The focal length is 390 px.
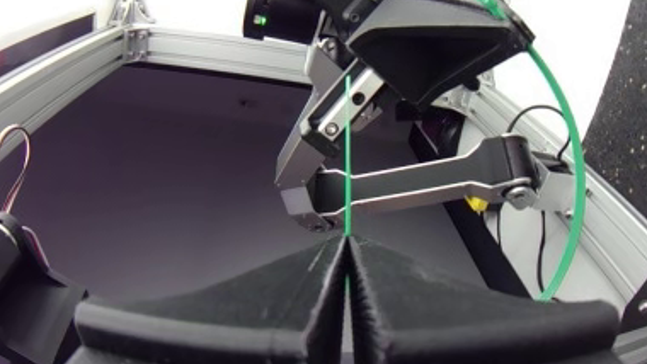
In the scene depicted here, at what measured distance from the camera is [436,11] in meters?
0.123

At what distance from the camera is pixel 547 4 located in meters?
0.548

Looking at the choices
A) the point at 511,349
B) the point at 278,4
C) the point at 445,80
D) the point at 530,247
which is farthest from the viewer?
the point at 530,247

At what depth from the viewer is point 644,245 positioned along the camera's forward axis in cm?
31.2

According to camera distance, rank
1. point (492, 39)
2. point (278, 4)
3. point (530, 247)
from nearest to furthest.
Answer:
point (492, 39) < point (278, 4) < point (530, 247)

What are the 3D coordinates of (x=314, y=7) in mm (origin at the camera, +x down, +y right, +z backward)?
(-117, -8, -242)

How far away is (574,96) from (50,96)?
30.65 inches

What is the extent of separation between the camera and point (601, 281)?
0.401 metres

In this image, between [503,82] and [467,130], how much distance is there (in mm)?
149

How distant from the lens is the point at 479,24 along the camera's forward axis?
0.340ft

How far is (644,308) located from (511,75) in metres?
0.517

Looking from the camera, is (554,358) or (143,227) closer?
(554,358)

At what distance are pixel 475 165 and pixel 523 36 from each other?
0.372 m

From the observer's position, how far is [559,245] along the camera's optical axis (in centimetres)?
50.0

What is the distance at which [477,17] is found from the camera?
0.345 ft

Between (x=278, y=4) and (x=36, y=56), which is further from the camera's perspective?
(x=36, y=56)

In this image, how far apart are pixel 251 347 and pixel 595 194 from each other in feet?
1.662

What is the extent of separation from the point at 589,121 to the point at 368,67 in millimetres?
461

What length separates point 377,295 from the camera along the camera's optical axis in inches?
2.45

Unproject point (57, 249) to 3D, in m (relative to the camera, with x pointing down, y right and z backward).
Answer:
(0.186, -0.670, -0.798)

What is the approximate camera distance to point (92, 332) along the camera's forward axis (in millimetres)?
40

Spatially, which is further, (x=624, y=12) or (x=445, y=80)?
(x=624, y=12)

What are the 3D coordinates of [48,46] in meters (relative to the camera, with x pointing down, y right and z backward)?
(-0.194, -0.434, -0.464)
